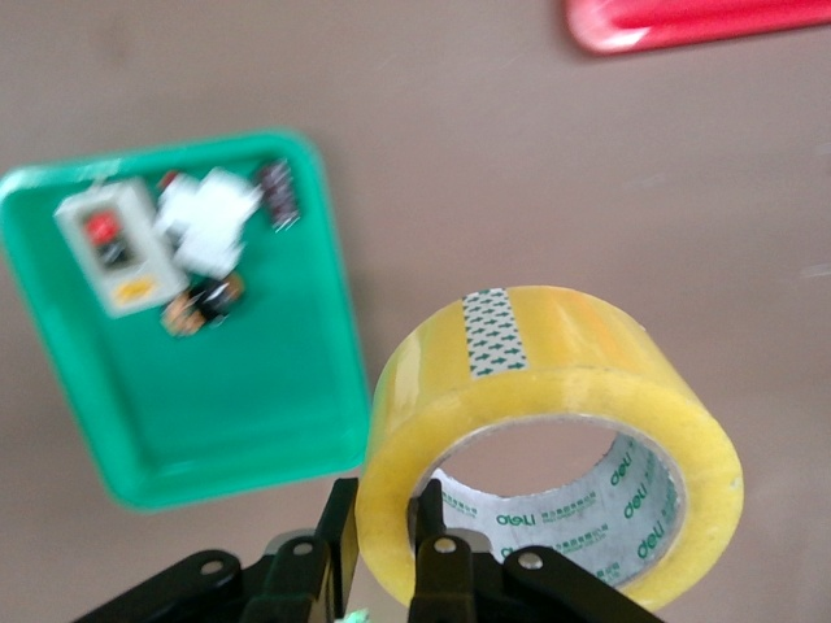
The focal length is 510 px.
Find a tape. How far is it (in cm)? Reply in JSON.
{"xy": [514, 356], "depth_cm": 12.3}
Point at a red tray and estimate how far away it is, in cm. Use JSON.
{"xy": [610, 26], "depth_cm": 42.8}
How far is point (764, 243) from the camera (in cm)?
52.5
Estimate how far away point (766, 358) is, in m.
0.572
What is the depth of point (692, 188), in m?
0.496
